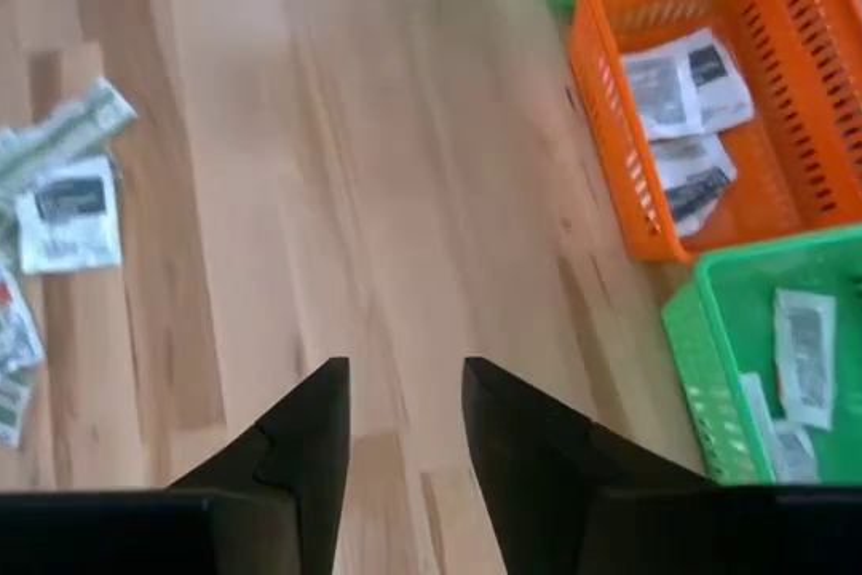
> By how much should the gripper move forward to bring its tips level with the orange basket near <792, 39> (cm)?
Roughly 18.2 centimetres.
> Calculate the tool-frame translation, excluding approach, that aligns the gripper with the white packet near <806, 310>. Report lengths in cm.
The alignment correction needed for the white packet near <806, 310> in the gripper's own frame is 20.3 centimetres to the right and 4.1 centimetres down.
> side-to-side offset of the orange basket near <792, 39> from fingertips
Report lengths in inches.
My estimate is 7.8 inches to the right.
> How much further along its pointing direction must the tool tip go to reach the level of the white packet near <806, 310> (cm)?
Around 13.2 centimetres forward.
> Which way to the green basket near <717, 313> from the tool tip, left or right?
Going by the photo, right.
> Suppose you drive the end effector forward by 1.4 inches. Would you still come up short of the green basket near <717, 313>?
Yes
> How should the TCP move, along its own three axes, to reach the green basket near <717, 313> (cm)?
It's 12.6 centimetres to the right, 2.3 centimetres down and 8.7 centimetres forward.
